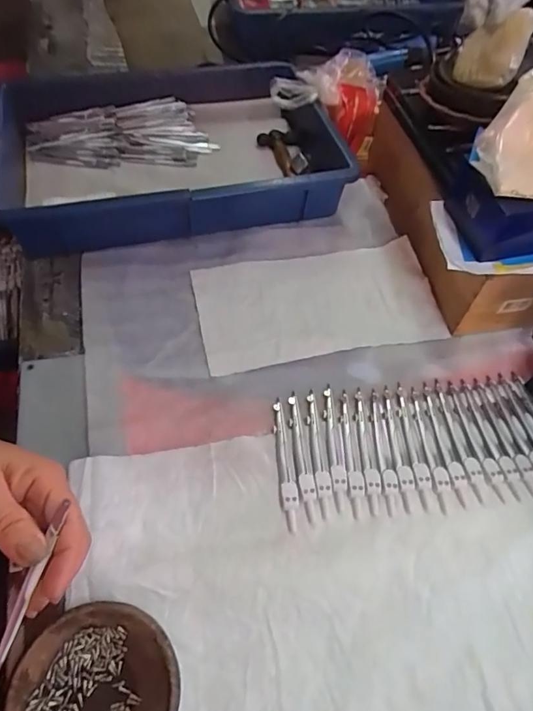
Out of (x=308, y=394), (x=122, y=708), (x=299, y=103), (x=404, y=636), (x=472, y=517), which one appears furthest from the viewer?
(x=299, y=103)

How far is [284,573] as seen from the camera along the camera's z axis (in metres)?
0.37

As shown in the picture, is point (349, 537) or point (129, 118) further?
point (129, 118)

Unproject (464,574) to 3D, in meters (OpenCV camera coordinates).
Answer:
(0.168, 0.186, 0.381)

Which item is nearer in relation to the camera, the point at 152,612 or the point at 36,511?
the point at 36,511

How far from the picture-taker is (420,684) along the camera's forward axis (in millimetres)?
336

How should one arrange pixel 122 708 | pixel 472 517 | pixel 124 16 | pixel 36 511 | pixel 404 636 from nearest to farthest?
pixel 36 511 < pixel 122 708 < pixel 404 636 < pixel 472 517 < pixel 124 16

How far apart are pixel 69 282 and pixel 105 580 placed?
347mm

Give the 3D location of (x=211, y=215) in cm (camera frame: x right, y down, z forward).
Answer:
(-6.9, -17.6, 58.3)

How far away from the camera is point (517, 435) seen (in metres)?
0.46

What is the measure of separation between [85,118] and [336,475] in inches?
24.83

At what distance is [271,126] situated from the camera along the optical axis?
74.1 centimetres

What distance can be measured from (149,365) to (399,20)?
0.72 metres

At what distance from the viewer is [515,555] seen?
394mm

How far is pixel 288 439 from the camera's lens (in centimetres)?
44.6

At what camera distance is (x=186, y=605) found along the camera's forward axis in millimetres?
352

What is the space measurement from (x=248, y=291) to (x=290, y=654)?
364mm

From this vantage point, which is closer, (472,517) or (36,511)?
(36,511)

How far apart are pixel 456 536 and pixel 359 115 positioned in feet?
1.87

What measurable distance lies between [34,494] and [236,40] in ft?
2.99

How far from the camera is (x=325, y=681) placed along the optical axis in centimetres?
33.4

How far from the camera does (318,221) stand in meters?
0.62

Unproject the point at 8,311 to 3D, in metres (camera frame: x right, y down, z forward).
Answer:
(-0.371, -0.063, 0.660)
